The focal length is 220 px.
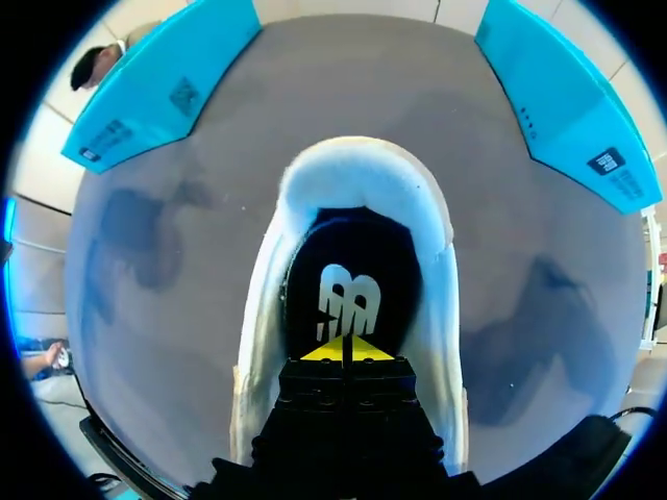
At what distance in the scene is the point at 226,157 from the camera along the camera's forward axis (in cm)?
17.8

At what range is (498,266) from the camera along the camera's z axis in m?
0.156

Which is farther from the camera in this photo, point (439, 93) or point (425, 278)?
point (439, 93)

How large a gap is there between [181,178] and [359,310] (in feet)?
0.757

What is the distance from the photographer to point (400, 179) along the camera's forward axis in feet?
0.154

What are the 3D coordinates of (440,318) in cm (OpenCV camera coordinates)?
(3.3, 2.2, 7.2)

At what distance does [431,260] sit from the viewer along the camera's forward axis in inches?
2.69

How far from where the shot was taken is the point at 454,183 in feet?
0.544

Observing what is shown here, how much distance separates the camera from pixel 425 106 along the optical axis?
177mm

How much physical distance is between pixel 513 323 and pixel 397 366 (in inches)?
5.74

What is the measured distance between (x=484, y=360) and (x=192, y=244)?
11.12 inches

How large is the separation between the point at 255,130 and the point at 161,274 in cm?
17.8

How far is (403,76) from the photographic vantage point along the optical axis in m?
0.184

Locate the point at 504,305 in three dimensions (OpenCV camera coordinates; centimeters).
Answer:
(13.5, 4.3, 15.1)

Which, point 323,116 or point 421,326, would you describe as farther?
point 323,116

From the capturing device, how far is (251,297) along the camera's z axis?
80mm

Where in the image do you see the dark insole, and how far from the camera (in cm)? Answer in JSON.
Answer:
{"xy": [349, 266], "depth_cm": 9.4}
